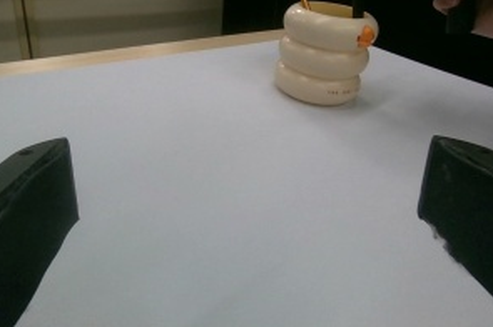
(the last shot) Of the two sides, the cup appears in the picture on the right.
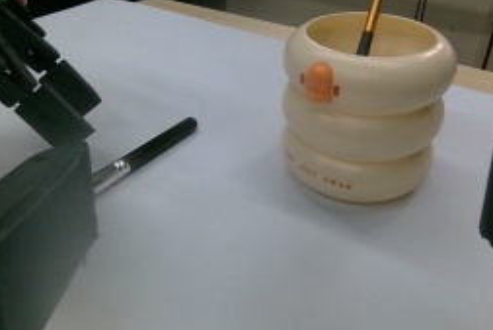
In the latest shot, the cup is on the right.
